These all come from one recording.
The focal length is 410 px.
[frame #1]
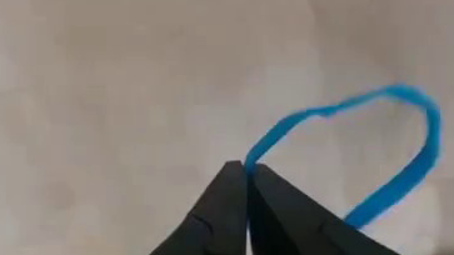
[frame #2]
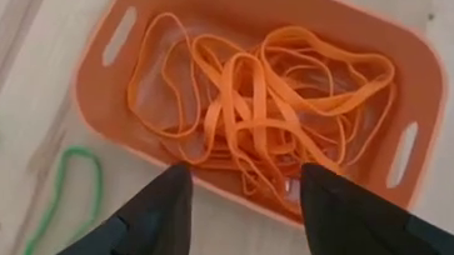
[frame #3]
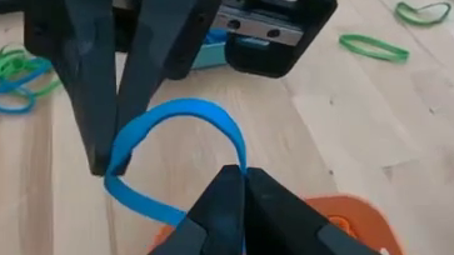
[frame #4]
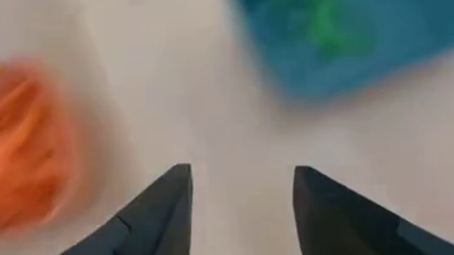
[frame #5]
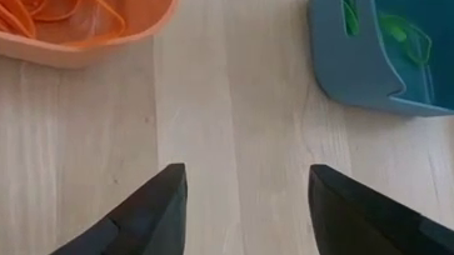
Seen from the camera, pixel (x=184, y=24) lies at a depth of 224 millimetres.
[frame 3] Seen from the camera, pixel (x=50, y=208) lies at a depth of 320 millimetres.
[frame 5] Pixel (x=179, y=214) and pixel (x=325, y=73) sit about 189 millimetres from each other.
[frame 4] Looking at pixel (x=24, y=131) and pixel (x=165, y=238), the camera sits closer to pixel (x=165, y=238).
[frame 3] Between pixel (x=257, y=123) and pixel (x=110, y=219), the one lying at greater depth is pixel (x=257, y=123).
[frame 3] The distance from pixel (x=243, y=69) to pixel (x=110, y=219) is 179 millimetres.
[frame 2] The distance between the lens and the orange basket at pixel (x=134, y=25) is 206 millimetres.
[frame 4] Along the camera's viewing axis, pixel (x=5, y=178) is 255 millimetres out.
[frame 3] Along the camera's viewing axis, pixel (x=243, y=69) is 210 millimetres out.
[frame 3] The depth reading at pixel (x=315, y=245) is 66 millimetres.
